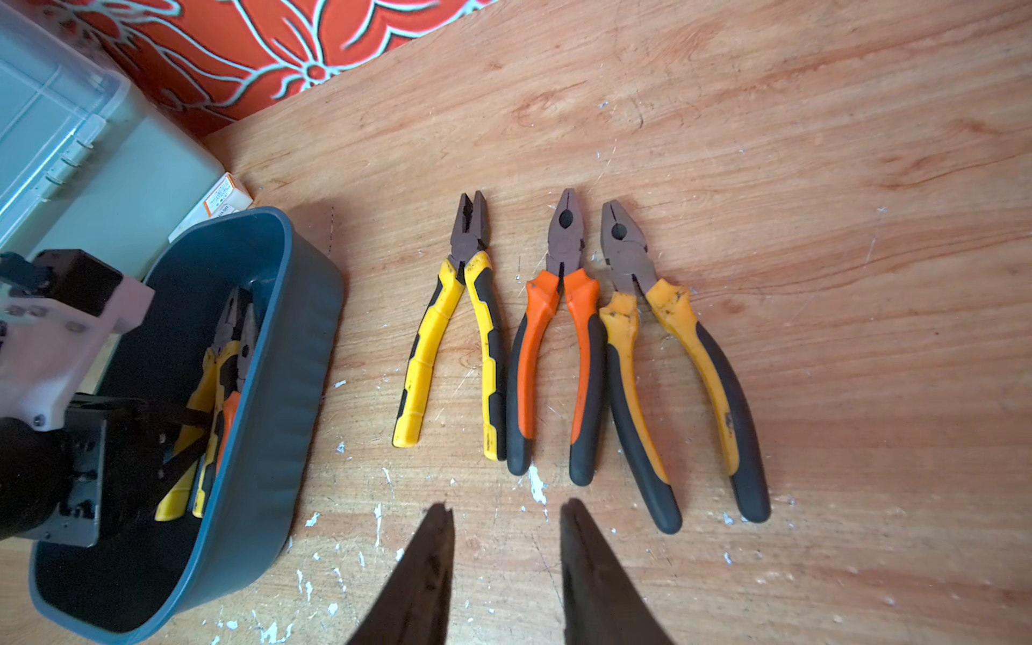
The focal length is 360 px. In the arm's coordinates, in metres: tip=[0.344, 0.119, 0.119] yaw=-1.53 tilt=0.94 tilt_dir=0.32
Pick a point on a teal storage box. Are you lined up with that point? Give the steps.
Teal storage box: pixel (280, 391)
Spot straight below the gripper: (580, 508)
Offset right in the image ≈ -0.177 m
Offset up in the image ≈ 0.060 m
Image right, in the arm's axes = (cos(yaw), sin(yaw)) = (cos(-1.53), sin(-1.53)) = (0.041, -0.999)
Image up, in the arm's axes = (-sin(yaw), cos(yaw)) = (0.999, 0.041)
Move = offset right * image right + offset up * image up = -0.177 * (0.041, -0.999) + 0.060 * (0.999, 0.041) = (0.053, 0.179) m
Goal = tip + move = (0.344, 0.119) + (0.053, 0.179) = (0.397, 0.298) m
Length of the move = sqrt(0.053^2 + 0.179^2) = 0.187 m
Lined up (within 0.02 m)? 0.187 >= 0.02, so no
